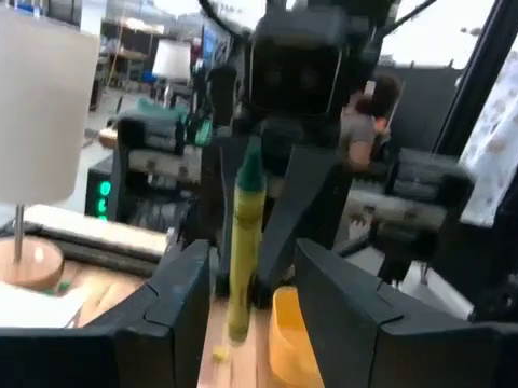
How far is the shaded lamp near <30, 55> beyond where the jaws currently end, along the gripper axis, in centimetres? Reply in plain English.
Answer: Along where the gripper points, the separation between its tips and the shaded lamp near <30, 55> is 35.6 cm.
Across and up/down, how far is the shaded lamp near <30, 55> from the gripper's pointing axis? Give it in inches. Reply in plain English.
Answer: To center the shaded lamp near <30, 55> on the tool axis, the gripper moves 9.6 in left and 2.9 in up.
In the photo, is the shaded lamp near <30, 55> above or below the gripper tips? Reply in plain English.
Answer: The shaded lamp near <30, 55> appears above the gripper tips in the photo.
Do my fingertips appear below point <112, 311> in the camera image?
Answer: No.
